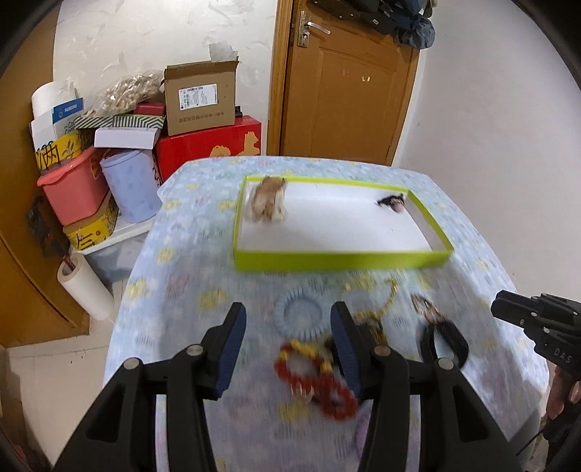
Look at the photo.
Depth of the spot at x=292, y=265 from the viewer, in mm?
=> 228
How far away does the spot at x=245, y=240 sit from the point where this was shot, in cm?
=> 26.2
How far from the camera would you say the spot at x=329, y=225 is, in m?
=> 0.297
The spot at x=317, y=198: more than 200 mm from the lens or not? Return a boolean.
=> true
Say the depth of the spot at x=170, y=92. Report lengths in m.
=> 0.513
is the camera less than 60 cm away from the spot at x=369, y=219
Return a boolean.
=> true
